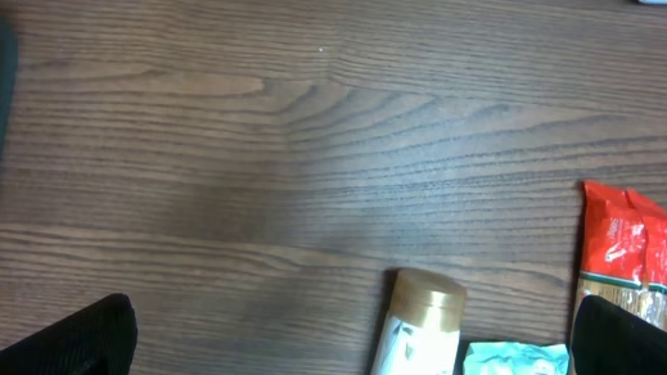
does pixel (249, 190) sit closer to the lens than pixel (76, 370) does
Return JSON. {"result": false}
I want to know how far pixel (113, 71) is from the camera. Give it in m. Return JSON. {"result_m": 0.312}
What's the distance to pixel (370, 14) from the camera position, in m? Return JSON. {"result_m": 0.313}
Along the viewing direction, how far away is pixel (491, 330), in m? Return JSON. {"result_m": 0.308}
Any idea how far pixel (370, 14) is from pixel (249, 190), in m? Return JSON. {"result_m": 0.161}
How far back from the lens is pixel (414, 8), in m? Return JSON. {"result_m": 0.313}
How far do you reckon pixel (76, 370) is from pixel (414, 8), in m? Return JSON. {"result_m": 0.310}
